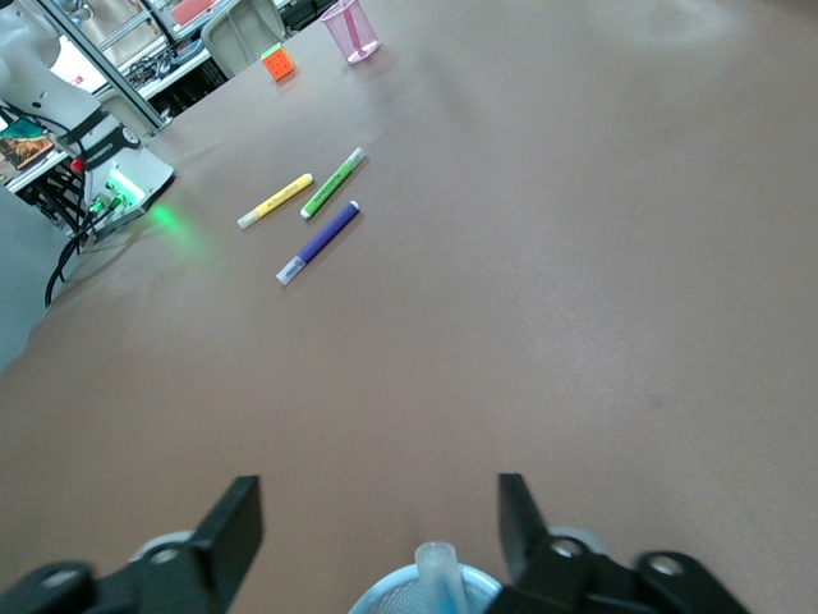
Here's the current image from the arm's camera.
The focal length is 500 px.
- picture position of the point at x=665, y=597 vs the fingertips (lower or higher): lower
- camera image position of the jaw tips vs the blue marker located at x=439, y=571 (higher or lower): higher
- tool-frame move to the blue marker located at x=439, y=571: 0.021m right, 0.041m down, 0.016m forward
